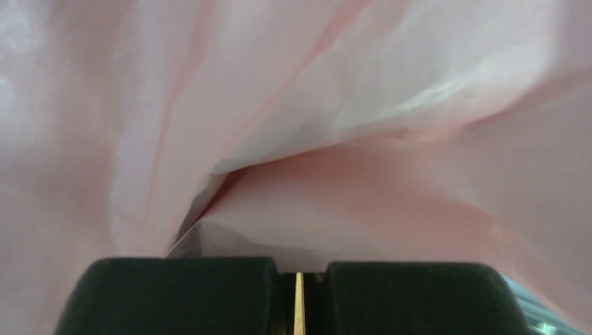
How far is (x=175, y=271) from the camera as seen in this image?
0.108 ft

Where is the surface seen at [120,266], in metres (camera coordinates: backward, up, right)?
(-0.033, -0.011, -0.020)

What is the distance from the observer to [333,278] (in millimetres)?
33

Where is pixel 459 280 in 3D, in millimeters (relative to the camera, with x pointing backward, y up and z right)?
(-32, -12, 17)

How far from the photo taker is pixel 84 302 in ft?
0.101

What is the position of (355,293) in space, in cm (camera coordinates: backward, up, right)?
(-3.1, -1.3, 0.6)

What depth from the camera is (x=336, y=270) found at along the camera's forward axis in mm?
34

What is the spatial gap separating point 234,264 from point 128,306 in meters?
0.011

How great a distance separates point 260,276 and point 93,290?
0.018m

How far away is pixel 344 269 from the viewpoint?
3.3 centimetres

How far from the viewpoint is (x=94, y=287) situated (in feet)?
0.104

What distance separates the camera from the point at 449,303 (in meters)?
0.030

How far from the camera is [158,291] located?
0.031m

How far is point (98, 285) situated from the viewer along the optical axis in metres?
0.032
